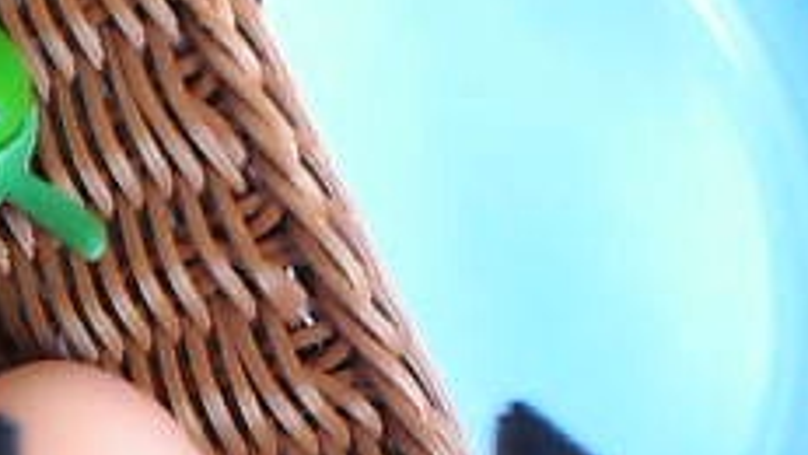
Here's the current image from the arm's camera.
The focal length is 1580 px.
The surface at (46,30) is 4.1 cm above the table.
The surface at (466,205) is 0.0 cm above the table.
